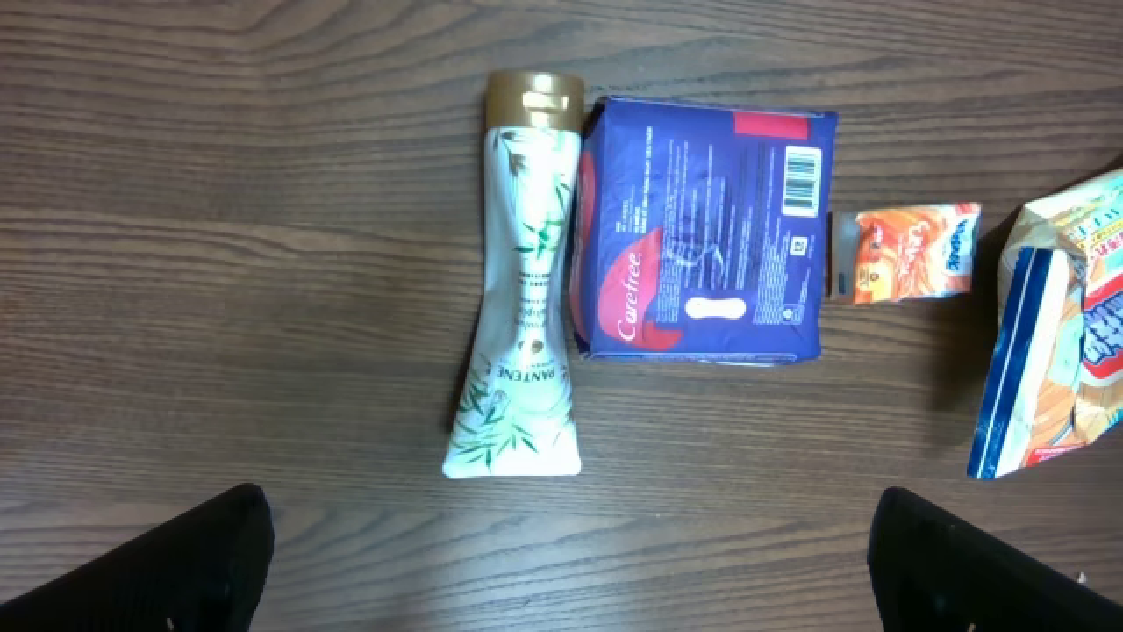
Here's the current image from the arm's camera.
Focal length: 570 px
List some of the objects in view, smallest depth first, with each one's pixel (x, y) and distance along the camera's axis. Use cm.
purple Carefree package: [700, 232]; 26.7 cm
white Pantene tube: [515, 406]; 29.0 cm
snack bag: [1053, 385]; 29.2 cm
snack bag: [920, 251]; 30.9 cm

